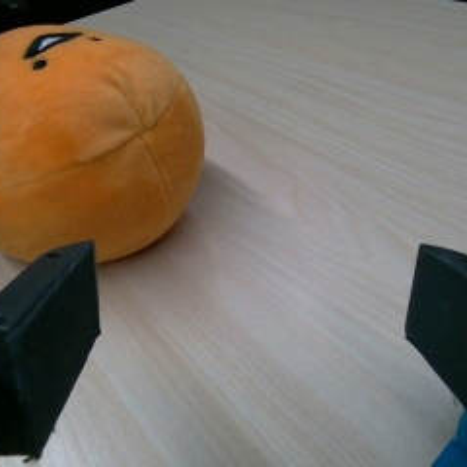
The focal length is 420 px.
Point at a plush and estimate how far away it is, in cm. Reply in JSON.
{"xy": [61, 141], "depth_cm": 15.9}
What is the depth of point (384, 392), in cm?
15.6
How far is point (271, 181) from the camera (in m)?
0.257
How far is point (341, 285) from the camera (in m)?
0.194
